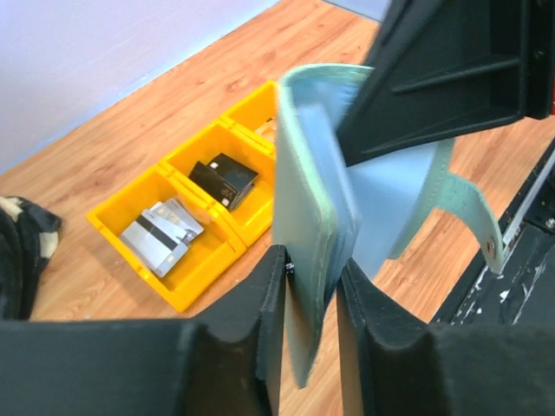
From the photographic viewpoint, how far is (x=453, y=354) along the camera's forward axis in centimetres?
3.5

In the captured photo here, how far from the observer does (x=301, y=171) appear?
4.33 inches

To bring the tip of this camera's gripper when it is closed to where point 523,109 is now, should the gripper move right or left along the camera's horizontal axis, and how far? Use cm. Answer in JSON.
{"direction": "right", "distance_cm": 8.2}

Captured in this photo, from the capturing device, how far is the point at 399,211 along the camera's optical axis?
162mm

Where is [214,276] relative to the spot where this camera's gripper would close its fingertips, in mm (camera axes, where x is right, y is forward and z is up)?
(-97, 355, -71)

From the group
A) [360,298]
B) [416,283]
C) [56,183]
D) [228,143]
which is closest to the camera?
[360,298]

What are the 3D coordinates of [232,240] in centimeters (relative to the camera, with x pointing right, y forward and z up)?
(-5.8, 51.1, -4.4)

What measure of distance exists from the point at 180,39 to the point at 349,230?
0.824 m

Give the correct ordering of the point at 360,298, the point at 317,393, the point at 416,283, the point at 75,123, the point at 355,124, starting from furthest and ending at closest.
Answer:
the point at 75,123 > the point at 416,283 > the point at 317,393 > the point at 355,124 > the point at 360,298

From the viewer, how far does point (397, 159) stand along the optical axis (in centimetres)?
15.5

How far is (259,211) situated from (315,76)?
401mm

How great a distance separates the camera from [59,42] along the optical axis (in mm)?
661

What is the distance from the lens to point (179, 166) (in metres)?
0.587

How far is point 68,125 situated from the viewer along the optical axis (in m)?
0.741

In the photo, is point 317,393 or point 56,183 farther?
point 56,183

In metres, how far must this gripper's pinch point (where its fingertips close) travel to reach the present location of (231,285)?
0.394

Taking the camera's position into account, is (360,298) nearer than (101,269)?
Yes

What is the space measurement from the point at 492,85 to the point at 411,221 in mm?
66

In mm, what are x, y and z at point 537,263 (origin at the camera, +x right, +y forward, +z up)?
(360, 479, -78)

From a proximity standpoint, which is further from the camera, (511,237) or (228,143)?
(228,143)

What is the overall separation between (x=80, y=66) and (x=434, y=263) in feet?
2.247

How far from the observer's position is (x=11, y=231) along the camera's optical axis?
53.9cm

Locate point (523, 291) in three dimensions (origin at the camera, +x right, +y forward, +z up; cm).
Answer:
(32.6, 46.1, -11.1)

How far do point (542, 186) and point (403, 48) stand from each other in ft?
1.806

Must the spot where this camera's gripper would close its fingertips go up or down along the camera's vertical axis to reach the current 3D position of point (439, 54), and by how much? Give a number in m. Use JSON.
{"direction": "up", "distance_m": 0.079}

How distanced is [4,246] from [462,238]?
24.16 inches

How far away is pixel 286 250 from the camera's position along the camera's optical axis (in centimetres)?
13.7
